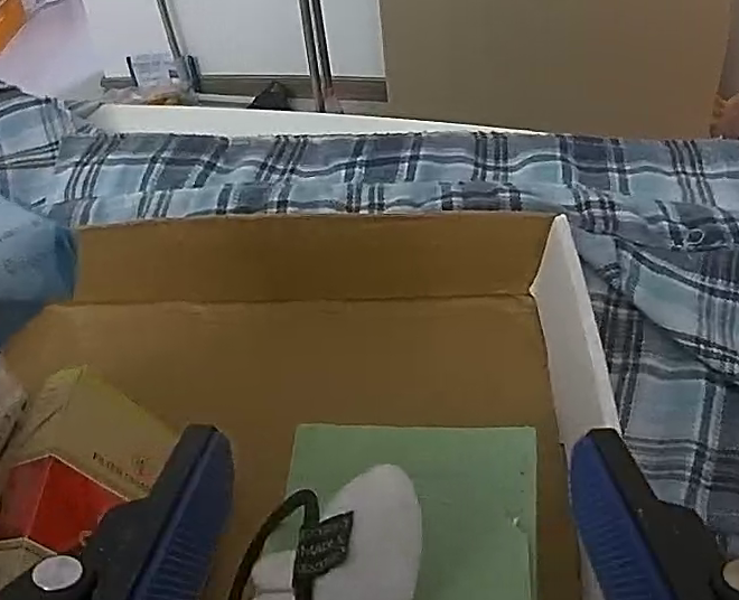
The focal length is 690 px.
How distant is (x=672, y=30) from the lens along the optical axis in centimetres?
85.0

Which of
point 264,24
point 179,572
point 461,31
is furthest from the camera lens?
point 264,24

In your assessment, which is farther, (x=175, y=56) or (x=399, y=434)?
(x=175, y=56)

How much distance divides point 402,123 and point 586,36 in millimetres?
682

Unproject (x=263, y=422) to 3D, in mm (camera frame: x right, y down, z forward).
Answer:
(-36, 41, 228)

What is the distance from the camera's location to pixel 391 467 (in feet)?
0.508

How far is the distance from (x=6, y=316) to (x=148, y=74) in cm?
181.4

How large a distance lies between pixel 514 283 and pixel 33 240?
6.65 inches

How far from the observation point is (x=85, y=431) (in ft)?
0.555

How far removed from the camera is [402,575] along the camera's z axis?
0.132m

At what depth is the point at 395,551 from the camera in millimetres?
134

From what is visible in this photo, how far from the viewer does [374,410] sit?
8.99 inches

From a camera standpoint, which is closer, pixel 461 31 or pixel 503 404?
pixel 503 404

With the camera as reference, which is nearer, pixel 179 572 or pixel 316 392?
pixel 179 572

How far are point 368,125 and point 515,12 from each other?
2.189ft

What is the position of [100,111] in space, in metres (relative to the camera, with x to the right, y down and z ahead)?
(-0.161, -0.110, 0.376)

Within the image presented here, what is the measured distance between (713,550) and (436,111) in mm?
1036

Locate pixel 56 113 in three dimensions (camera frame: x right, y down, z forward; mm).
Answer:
(-180, -104, 355)

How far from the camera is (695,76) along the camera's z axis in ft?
2.936

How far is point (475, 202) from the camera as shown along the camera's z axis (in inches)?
11.08

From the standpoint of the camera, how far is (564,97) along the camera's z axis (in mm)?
984

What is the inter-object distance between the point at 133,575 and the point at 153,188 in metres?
0.263

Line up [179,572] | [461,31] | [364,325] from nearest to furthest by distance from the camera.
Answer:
[179,572] → [364,325] → [461,31]
